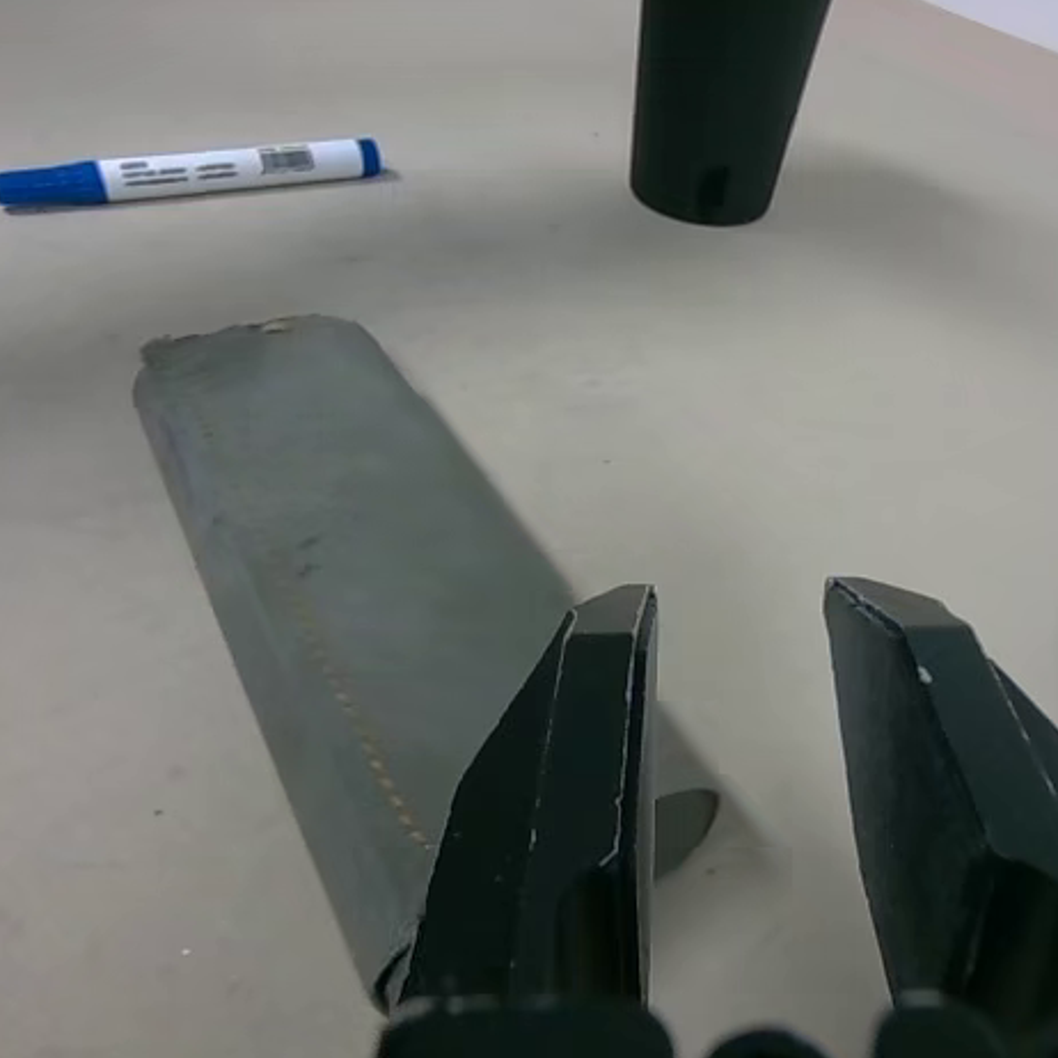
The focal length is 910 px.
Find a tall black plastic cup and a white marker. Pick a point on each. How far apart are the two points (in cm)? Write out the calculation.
Tall black plastic cup: at (729, 35), depth ≈ 30.3 cm
White marker: at (328, 161), depth ≈ 32.8 cm
Difference in the image plane ≈ 14.8 cm
Depth difference = 32.8 - 30.3 = 2.5 cm
Straight-line distance = √(difference in the image plane² + depth difference²) = √(14.8² + 2.5²) = 15.0 cm
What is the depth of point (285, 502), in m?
0.164
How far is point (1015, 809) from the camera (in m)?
0.063
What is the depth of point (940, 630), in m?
0.079
